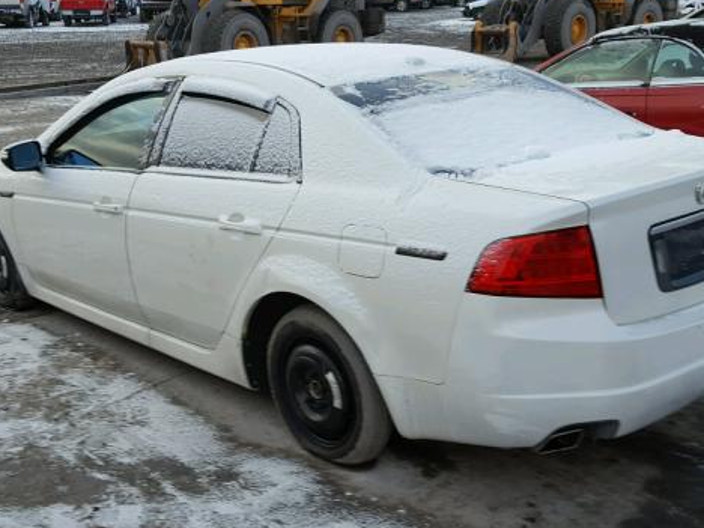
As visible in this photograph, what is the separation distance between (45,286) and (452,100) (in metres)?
2.54

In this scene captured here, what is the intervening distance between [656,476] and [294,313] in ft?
4.85

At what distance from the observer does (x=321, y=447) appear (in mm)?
3657

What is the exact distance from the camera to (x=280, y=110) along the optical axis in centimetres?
371

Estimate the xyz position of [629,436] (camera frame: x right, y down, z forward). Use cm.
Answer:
(112, 70, 385)

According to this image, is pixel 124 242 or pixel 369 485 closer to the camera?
pixel 369 485

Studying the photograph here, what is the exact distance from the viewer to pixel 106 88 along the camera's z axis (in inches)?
183

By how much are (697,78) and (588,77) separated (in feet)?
3.00

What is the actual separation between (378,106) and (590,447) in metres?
1.59

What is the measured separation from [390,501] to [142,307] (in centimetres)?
156

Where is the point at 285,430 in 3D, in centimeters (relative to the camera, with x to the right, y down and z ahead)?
(-28, 70, 398)

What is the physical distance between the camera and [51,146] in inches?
192

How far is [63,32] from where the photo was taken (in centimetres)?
3426

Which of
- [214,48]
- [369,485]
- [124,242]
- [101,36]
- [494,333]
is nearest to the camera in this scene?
[494,333]

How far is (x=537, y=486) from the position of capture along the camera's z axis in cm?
349

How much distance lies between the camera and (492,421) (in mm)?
3043

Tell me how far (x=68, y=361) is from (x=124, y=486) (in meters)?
1.38

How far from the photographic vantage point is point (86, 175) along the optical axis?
4532 millimetres

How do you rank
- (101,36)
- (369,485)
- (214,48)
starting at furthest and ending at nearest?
(101,36), (214,48), (369,485)

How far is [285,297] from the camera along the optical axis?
11.9ft

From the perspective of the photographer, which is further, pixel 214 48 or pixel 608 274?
pixel 214 48

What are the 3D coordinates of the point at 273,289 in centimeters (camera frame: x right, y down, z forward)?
(-30, 10, 355)
